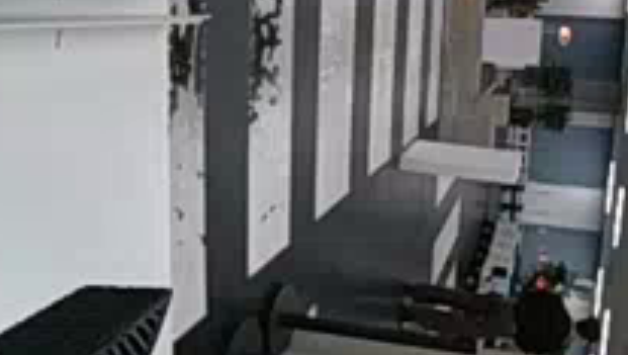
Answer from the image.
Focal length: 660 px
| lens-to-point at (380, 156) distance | 14.7 ft |
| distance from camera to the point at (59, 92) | 1.7 ft |
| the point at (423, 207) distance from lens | 20.4 ft |
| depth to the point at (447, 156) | 17.0 ft |
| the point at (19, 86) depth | 1.6 ft |
